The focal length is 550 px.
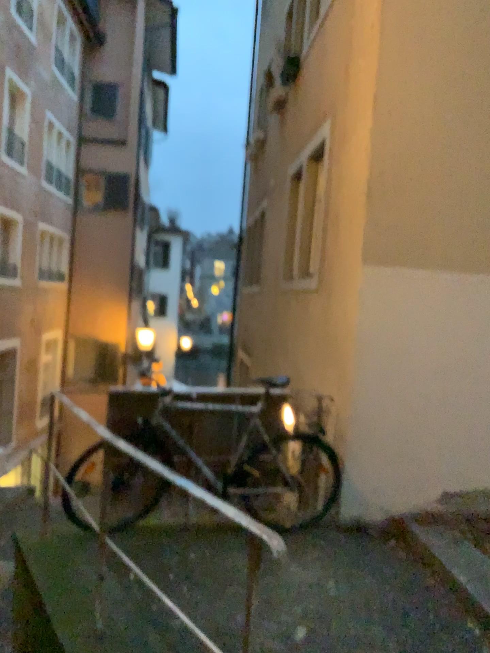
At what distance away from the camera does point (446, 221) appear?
383cm

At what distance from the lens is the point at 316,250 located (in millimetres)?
4855

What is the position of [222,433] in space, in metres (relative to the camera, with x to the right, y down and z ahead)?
(-0.15, 0.79, 3.79)

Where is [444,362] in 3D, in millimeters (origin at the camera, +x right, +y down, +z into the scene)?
(1403, 301, 3859)

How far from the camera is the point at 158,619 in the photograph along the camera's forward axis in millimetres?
2625

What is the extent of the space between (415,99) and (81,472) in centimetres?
327

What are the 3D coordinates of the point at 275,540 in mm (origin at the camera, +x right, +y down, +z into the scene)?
(95, 666, 1654)

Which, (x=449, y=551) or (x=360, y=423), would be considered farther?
(x=360, y=423)

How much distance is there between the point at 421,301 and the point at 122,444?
236 centimetres

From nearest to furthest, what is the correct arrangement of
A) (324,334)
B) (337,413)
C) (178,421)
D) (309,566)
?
(309,566), (178,421), (337,413), (324,334)

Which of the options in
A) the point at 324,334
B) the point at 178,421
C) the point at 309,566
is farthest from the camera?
the point at 324,334

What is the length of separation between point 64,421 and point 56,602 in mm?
985

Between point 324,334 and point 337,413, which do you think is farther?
point 324,334

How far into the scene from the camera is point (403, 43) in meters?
3.77

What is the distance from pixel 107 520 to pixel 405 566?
73.2 inches

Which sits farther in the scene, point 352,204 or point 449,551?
point 352,204

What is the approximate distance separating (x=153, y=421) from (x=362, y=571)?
1.57 meters

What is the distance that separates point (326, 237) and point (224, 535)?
2546mm

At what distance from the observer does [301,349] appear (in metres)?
4.86

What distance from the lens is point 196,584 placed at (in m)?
2.96

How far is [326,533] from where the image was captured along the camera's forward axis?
3689 mm

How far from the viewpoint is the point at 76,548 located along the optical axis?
3178 millimetres

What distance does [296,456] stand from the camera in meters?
3.75
